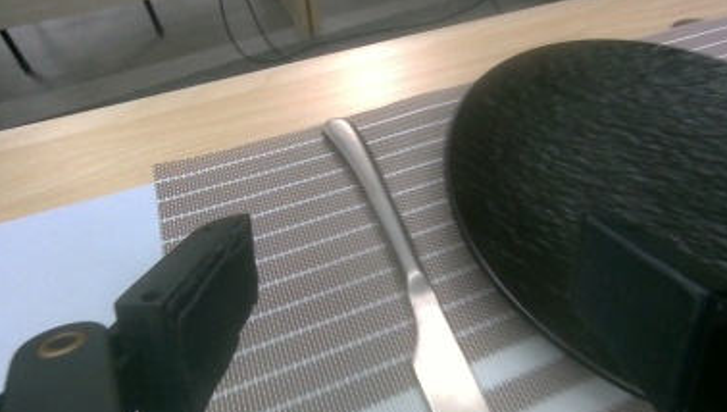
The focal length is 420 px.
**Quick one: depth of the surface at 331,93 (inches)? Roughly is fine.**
That's 11 inches.

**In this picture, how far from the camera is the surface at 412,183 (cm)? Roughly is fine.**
Somewhere near 22 centimeters.

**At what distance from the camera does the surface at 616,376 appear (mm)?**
Roughly 139 millimeters.

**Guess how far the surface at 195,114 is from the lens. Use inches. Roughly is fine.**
The camera is 11 inches from the surface at 195,114.

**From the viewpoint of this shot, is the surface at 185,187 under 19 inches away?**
yep

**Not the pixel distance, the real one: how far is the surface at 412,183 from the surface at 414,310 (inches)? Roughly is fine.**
Looks like 3 inches.

